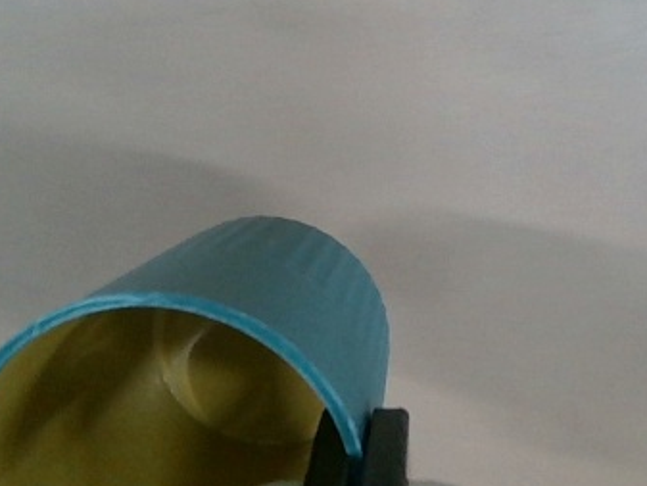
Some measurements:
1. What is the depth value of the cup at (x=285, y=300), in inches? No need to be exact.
6 in
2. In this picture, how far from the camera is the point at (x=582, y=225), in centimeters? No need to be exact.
29 cm
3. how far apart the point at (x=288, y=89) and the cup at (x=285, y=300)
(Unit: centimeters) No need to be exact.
15 cm
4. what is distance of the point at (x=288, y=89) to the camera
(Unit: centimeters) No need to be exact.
29 cm
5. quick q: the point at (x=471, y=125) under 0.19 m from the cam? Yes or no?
no
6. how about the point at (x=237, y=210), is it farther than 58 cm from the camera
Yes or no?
no
